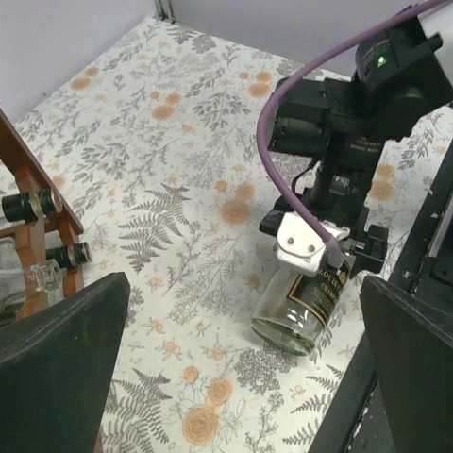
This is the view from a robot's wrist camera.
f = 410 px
1. Q: lateral offset of the bottle at column 298, row 299 from the end effector's fingertips. (in cm) Leave out the unit. Positive means right.
5.1
2. In this picture, how far from the camera is the bottle at column 298, row 299, in cm? Leave out the unit.
42.6
